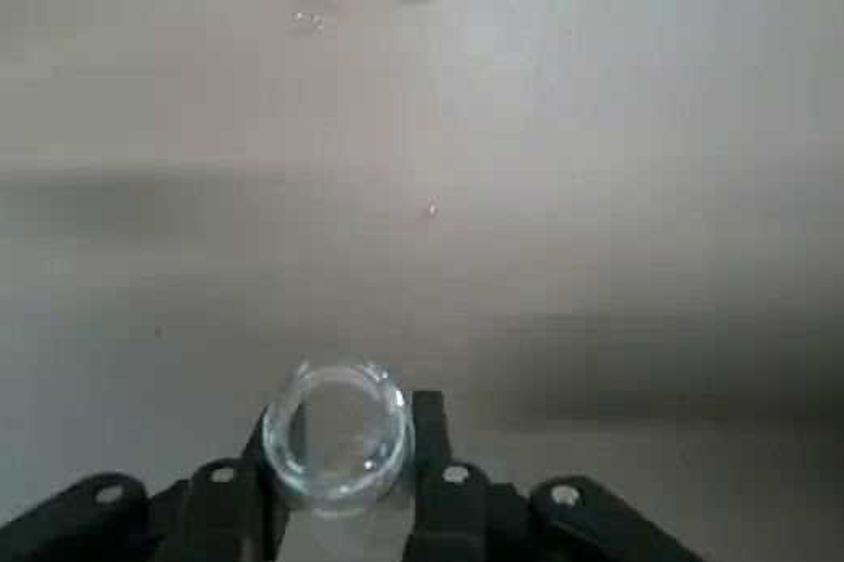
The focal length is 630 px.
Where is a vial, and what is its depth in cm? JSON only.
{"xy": [336, 421], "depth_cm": 13.0}
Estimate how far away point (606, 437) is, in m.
0.245
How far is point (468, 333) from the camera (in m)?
0.262
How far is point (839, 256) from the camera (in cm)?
27.5
